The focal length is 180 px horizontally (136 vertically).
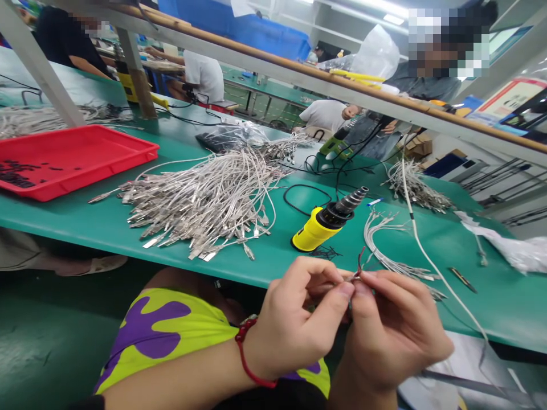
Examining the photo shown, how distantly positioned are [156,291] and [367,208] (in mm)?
821

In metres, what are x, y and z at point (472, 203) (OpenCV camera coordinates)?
(1.369, -0.018, 1.182)

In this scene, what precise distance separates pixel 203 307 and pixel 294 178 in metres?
0.678

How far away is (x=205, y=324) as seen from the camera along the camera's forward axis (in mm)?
415

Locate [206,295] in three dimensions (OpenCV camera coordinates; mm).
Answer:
(-225, 408, 620)

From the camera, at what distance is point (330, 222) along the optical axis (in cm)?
37.9

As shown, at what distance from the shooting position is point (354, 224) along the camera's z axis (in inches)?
26.29

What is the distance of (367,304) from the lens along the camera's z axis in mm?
156

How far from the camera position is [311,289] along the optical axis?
0.186 metres

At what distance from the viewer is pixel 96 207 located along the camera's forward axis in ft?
1.556

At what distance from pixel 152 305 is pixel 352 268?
0.529 m

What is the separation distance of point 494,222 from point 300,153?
120.9 cm

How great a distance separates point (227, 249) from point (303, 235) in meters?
0.200

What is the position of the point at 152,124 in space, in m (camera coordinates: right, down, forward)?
(-0.572, -0.511, 0.874)

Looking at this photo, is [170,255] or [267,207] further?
[267,207]

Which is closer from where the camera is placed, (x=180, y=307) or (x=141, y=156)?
(x=180, y=307)

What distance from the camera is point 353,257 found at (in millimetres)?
524

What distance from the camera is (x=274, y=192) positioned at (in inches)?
26.74

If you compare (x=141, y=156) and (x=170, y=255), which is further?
(x=141, y=156)

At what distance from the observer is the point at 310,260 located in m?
0.163

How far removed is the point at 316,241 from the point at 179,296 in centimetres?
41.5
